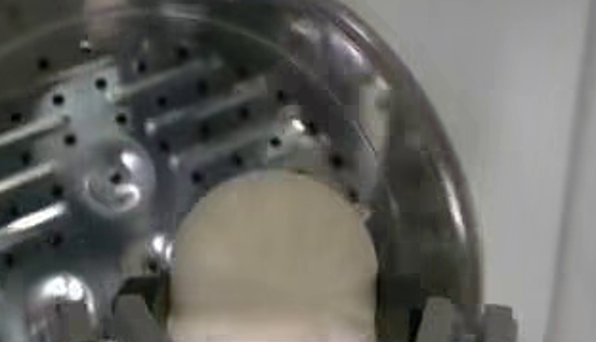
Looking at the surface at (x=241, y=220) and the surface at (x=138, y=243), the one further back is the surface at (x=138, y=243).
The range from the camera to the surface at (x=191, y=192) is 337 millimeters.
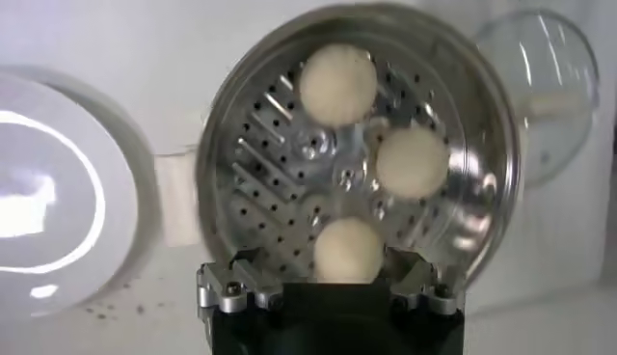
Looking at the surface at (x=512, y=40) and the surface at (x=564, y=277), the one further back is the surface at (x=564, y=277).
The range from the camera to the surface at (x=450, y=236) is 358 millimeters.
